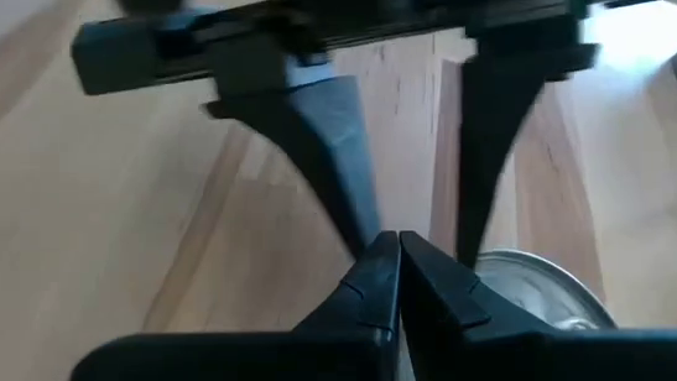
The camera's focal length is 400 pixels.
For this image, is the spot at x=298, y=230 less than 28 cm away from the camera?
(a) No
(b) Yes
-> b
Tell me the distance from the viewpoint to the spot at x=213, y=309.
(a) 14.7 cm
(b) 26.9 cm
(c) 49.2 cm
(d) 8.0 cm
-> a
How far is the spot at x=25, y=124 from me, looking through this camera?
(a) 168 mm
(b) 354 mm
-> a
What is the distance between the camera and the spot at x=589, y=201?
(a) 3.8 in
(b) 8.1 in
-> b
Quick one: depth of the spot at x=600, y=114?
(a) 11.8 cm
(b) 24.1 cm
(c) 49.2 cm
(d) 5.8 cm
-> b
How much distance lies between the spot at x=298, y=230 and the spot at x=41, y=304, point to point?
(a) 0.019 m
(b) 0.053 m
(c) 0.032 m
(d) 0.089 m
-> d
